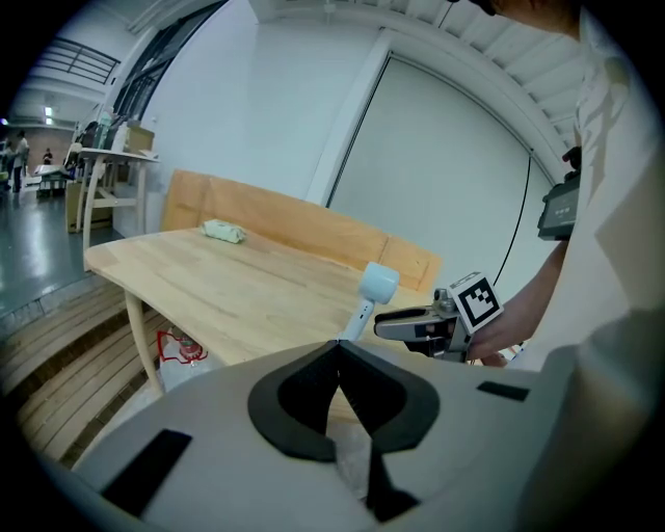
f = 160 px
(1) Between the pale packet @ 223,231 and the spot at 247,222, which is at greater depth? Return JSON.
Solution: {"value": "spot at 247,222"}
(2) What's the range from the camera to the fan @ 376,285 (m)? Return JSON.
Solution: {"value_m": 0.243}
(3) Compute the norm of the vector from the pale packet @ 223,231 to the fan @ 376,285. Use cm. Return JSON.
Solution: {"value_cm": 63.4}
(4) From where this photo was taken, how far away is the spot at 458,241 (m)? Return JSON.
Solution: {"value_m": 1.102}
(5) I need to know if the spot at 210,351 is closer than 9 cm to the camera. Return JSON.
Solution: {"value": false}
